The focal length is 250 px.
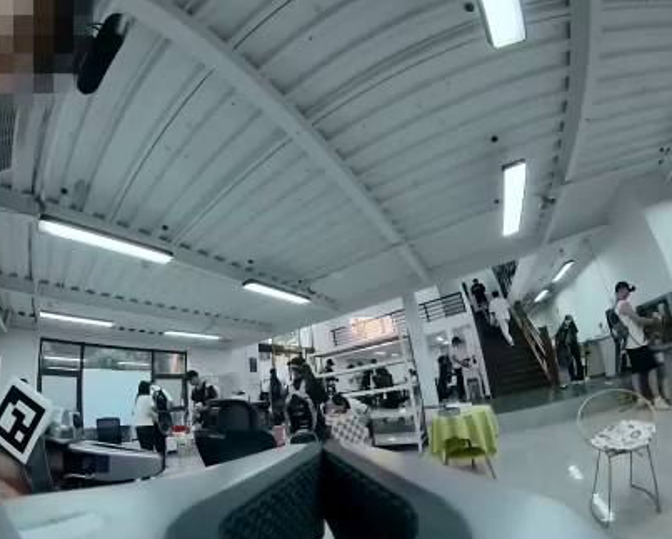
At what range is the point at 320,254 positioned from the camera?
3406mm

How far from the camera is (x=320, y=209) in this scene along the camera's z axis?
2.61 meters

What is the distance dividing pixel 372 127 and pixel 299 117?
581mm

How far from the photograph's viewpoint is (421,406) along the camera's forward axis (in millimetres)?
3652

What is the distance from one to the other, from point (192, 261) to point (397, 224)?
247.4cm

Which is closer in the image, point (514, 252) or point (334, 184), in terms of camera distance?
point (334, 184)

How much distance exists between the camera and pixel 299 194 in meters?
2.38

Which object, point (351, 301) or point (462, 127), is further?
point (351, 301)

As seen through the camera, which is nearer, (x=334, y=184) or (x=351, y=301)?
(x=334, y=184)

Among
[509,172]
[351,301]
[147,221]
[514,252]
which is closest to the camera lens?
[509,172]

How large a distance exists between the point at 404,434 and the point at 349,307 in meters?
2.58

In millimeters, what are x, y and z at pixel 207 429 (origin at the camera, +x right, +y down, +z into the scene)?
(-605, 731, 927)

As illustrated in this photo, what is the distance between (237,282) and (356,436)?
8.297ft

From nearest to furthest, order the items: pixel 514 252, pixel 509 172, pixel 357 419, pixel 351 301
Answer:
pixel 509 172 → pixel 357 419 → pixel 514 252 → pixel 351 301

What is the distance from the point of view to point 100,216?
1895 mm

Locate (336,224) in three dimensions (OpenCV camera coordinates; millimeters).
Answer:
(1, -515, 2874)

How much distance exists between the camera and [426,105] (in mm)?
1710

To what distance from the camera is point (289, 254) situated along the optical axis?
325.9 centimetres

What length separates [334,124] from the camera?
1790 mm

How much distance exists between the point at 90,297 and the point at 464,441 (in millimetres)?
5469

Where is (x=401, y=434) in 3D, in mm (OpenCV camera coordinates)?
(1141, 2732, 3564)

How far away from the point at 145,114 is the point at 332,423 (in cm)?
330.1

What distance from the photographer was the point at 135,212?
203.5 cm
